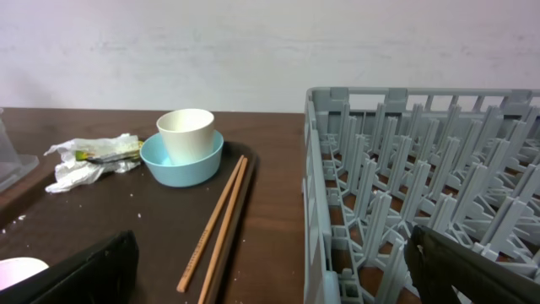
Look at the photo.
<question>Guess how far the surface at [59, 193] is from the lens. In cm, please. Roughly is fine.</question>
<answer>38</answer>
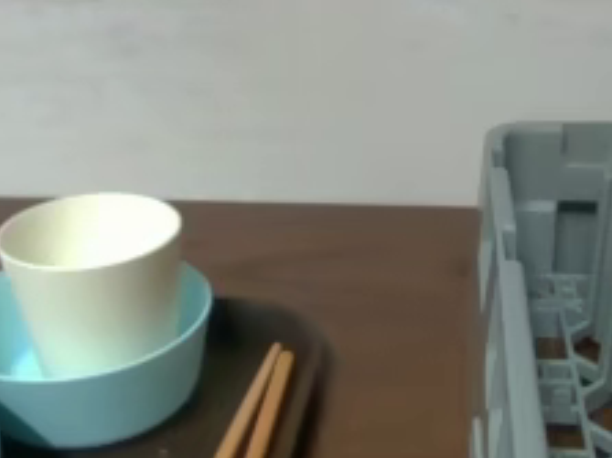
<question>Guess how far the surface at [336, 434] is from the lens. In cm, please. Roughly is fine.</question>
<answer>39</answer>
